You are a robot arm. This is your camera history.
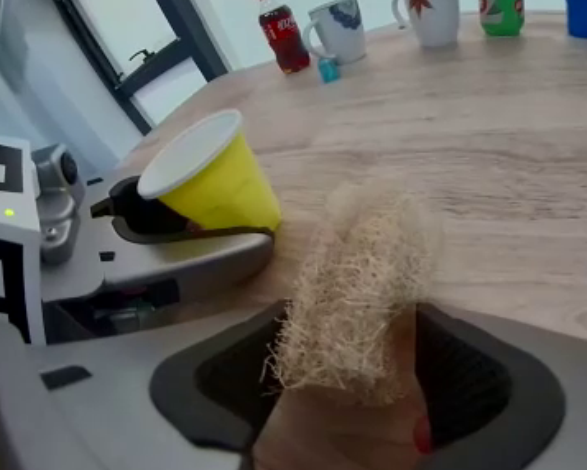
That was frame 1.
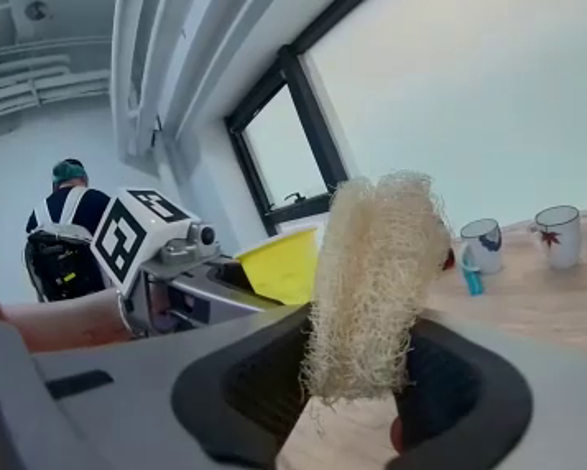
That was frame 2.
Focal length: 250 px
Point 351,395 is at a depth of 0.098m.
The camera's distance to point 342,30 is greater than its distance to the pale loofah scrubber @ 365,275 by 0.795m.
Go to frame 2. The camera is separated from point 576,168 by 0.465m.
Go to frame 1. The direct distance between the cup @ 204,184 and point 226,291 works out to 0.077m.
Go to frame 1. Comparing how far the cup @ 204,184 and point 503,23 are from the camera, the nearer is the cup @ 204,184.
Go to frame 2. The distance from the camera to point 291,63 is 1.110m.
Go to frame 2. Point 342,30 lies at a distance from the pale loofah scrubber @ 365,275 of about 1.250m.
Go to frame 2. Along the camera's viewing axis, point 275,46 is 1.071m out.
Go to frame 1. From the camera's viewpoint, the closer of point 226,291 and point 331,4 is point 226,291.
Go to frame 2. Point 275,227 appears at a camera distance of 2.019m.
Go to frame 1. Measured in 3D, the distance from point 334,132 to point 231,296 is 0.167m.
